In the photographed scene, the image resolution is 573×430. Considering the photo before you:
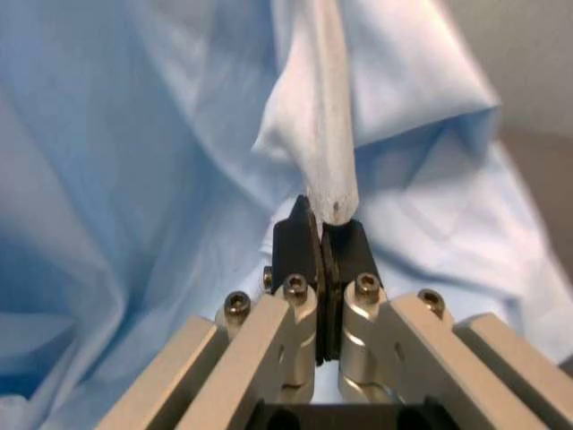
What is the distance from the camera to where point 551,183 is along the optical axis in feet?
1.20

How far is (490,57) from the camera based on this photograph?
36.5 centimetres

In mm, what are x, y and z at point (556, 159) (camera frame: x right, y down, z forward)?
(373, -60, 393)

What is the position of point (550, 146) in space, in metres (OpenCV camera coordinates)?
(0.377, -0.075, 0.407)

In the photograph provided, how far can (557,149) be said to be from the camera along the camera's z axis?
404 millimetres

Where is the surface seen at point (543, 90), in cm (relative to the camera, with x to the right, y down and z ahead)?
(33.8, -12.4, 37.4)

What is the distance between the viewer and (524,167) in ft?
1.26

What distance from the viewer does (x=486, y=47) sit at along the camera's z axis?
360 mm

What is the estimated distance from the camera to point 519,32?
345 millimetres

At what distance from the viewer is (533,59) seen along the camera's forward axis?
358mm

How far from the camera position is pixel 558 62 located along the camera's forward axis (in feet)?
1.16

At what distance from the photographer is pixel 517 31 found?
0.35 meters
